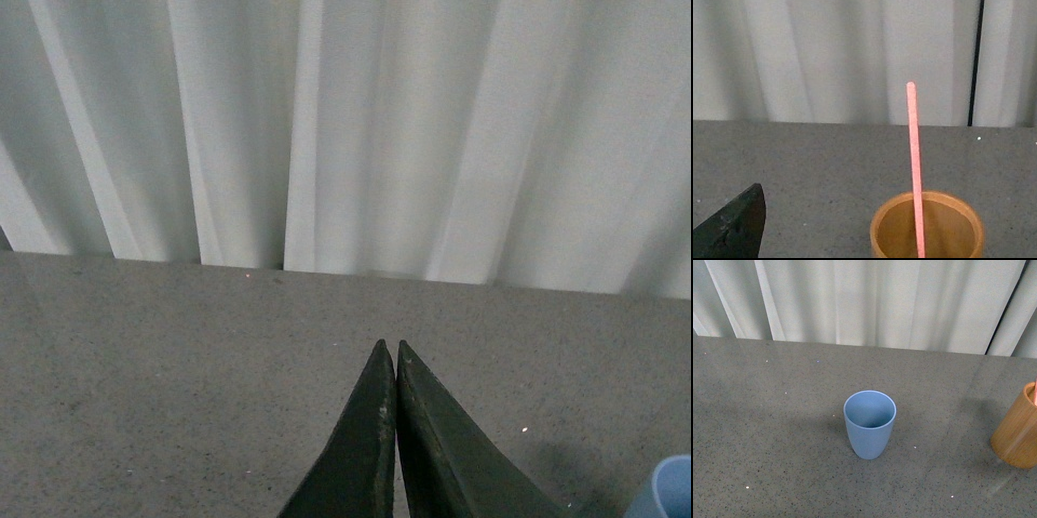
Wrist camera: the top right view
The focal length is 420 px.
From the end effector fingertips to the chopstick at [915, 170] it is 8.5 inches.
